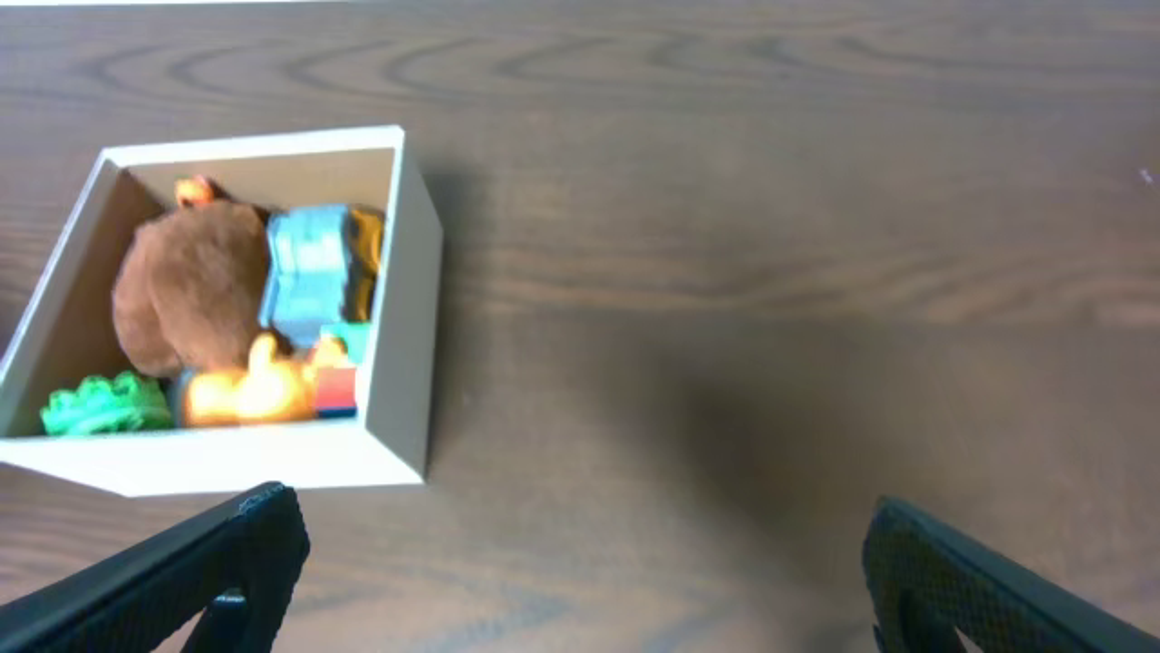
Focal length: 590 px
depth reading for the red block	31.5 centimeters
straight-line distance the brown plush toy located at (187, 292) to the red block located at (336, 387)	9.5 centimeters
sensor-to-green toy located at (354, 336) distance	32.8 centimeters
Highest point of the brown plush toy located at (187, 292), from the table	9.8 centimeters
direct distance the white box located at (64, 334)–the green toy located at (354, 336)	14.7 centimeters
